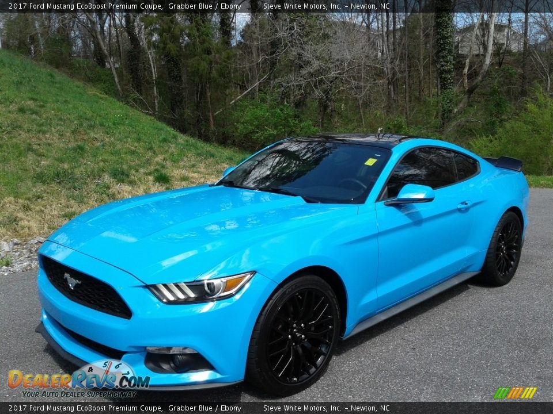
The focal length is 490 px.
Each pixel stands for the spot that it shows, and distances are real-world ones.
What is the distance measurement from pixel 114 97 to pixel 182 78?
159 inches

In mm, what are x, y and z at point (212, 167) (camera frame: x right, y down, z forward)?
(-1633, -1012, 12508)

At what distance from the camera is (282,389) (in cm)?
280

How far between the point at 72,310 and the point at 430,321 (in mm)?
2770

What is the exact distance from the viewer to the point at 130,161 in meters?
11.2

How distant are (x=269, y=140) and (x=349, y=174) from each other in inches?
666

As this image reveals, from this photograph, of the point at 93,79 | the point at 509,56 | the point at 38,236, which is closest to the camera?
the point at 38,236

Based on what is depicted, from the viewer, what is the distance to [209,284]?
253 centimetres

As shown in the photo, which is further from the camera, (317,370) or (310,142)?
(310,142)

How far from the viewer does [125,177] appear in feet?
32.7

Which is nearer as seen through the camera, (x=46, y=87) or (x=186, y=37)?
(x=46, y=87)

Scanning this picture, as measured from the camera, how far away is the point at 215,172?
12.0 m

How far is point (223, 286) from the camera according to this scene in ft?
8.34

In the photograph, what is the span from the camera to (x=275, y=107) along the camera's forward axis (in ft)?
69.8

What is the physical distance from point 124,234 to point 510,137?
753 inches

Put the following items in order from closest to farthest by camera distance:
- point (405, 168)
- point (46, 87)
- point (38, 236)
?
1. point (405, 168)
2. point (38, 236)
3. point (46, 87)

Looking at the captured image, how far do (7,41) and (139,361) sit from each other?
102ft

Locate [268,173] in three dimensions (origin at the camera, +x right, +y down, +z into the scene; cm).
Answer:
(-7, -29, 425)

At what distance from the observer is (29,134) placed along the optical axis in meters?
11.4

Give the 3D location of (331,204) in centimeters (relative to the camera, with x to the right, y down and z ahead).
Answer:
(39, -2, 349)

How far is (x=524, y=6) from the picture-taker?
3538 cm

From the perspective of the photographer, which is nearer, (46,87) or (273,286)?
(273,286)

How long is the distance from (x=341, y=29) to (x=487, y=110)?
12778 millimetres
